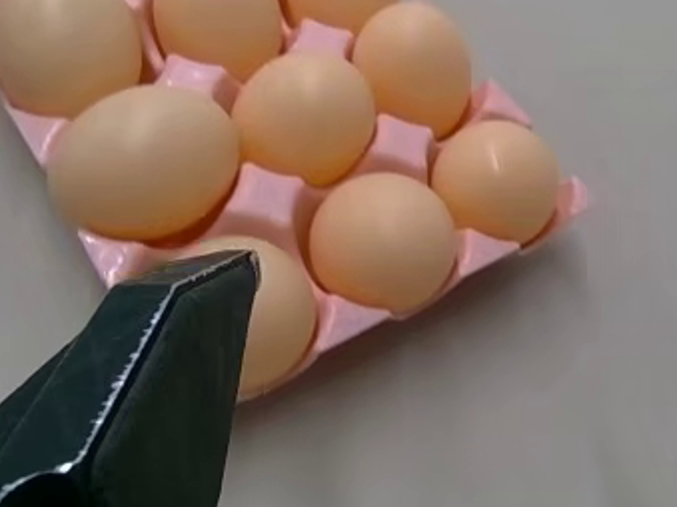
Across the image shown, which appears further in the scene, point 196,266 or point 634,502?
point 634,502

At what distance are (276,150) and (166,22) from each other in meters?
0.060

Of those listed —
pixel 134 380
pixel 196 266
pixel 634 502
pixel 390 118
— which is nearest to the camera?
pixel 134 380

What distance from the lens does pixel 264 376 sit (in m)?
0.196

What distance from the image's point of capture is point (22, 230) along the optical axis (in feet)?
0.799

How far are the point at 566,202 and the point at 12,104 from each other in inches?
6.44

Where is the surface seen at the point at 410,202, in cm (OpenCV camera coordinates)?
(1.9, -1.4, 20.8)

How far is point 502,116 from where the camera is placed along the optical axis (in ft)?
0.838

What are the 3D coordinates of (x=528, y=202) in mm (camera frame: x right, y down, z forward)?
(55, -15, 225)

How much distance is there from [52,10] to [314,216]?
9.4cm

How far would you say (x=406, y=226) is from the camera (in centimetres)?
20.5

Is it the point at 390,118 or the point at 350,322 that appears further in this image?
the point at 390,118

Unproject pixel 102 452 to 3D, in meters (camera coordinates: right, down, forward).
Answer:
(-0.017, 0.015, 0.061)

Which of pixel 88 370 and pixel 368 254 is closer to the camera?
pixel 88 370

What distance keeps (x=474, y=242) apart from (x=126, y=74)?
0.112 m

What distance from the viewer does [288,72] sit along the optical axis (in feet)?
0.752

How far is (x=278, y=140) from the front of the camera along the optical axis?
8.85 inches

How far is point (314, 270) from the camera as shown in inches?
8.50

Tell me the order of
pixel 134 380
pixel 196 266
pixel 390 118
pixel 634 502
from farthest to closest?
pixel 390 118 > pixel 634 502 > pixel 196 266 > pixel 134 380

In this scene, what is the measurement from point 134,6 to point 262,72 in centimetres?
5.5

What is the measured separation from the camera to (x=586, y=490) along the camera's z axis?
0.657 ft

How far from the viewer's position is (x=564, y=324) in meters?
0.233

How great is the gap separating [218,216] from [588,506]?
0.409 ft
